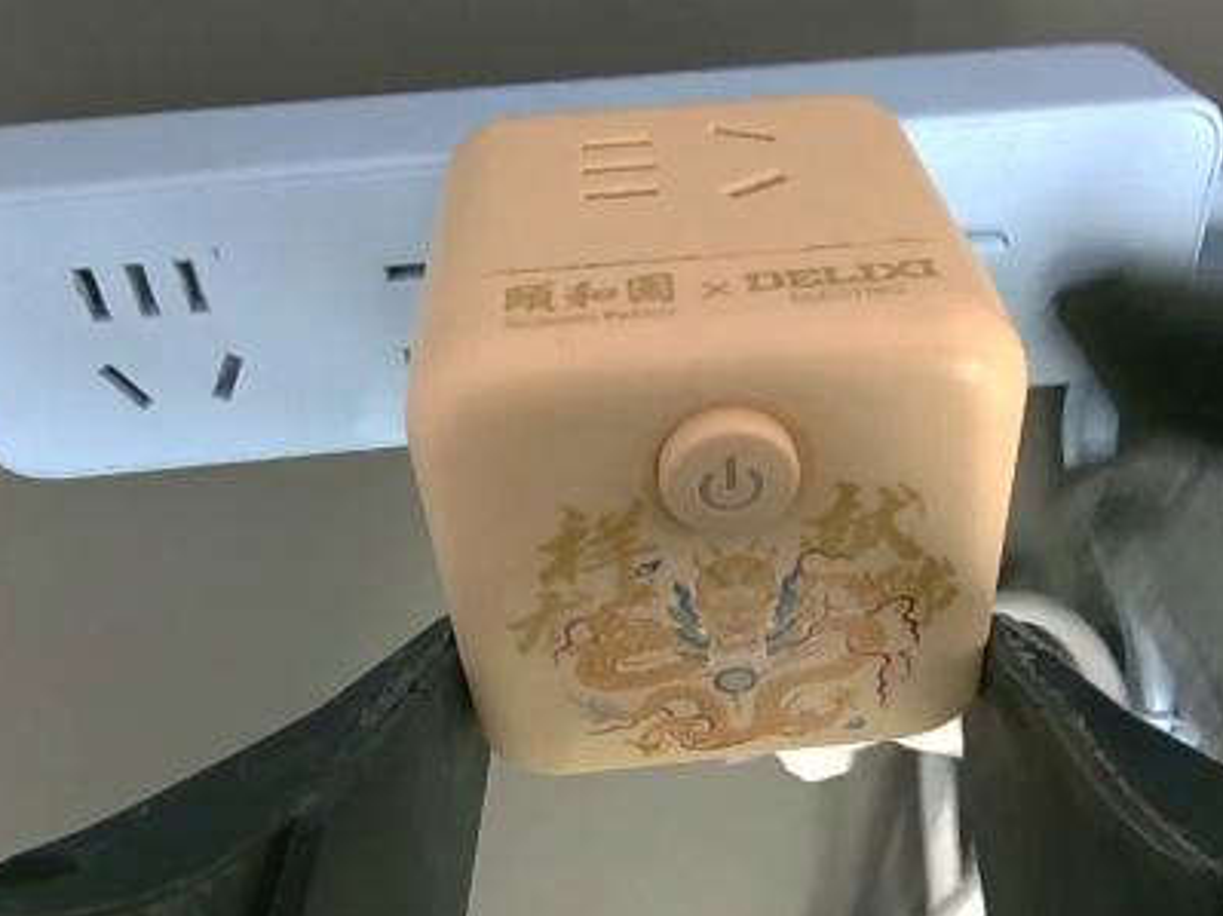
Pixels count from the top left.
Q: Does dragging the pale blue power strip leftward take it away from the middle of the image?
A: yes
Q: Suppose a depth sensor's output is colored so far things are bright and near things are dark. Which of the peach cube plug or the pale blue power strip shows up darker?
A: the peach cube plug
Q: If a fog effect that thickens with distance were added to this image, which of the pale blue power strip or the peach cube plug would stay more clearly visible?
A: the peach cube plug
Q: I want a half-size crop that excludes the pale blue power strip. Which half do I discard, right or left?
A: left
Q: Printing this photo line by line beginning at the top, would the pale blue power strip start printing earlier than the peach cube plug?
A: yes
